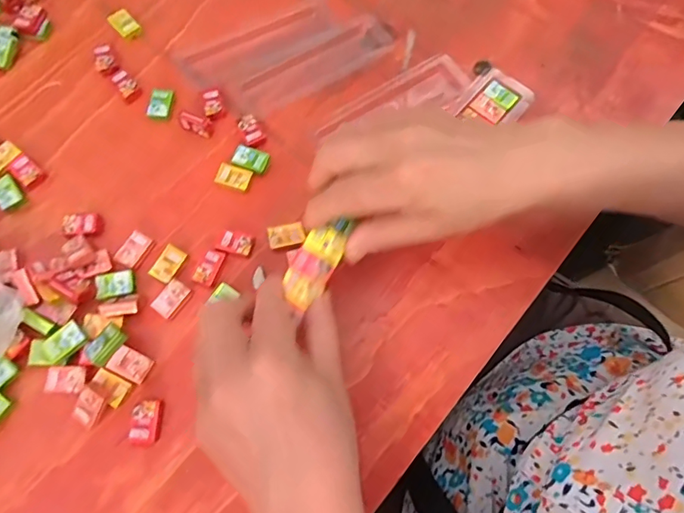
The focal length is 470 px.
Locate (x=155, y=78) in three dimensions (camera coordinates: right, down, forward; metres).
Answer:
(-0.151, -0.145, 0.381)

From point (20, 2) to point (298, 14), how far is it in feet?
0.782

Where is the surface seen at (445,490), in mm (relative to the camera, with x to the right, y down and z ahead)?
(77, 174, 347)

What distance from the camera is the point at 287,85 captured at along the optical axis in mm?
381

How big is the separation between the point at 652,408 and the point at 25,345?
1.236 ft

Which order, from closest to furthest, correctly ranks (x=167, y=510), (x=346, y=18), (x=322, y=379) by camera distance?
(x=322, y=379) → (x=167, y=510) → (x=346, y=18)

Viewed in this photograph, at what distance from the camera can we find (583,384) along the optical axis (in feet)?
1.151

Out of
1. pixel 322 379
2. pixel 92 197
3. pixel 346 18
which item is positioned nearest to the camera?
pixel 322 379

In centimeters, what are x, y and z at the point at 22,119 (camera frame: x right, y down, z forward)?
(-25.2, -10.8, 37.0)

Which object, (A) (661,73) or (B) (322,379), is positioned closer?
(B) (322,379)

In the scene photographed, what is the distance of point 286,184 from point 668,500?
290mm

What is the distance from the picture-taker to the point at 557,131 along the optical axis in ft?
0.809

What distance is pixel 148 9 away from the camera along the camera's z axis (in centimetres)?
40.5

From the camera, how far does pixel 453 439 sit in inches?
14.41

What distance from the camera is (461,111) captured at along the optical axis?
1.204 feet

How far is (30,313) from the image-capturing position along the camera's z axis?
30.9cm

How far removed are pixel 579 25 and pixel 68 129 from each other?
1.425ft

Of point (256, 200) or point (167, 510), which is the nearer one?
point (167, 510)

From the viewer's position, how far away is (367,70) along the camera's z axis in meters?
0.389

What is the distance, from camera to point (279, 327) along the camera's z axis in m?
0.237

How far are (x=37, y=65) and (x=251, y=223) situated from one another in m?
0.229

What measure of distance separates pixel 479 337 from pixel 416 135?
0.495ft

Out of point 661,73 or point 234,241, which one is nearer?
point 234,241
